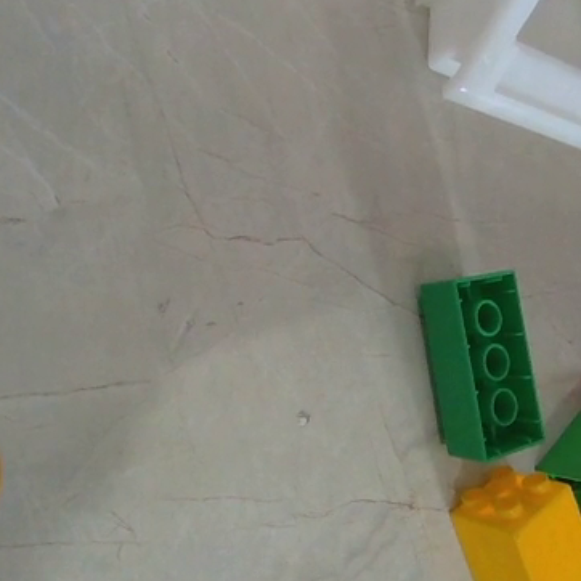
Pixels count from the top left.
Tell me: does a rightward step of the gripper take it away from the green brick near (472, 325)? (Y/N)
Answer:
N.
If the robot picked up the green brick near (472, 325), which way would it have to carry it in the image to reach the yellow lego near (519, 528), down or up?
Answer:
Down.
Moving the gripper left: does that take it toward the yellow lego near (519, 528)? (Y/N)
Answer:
N.
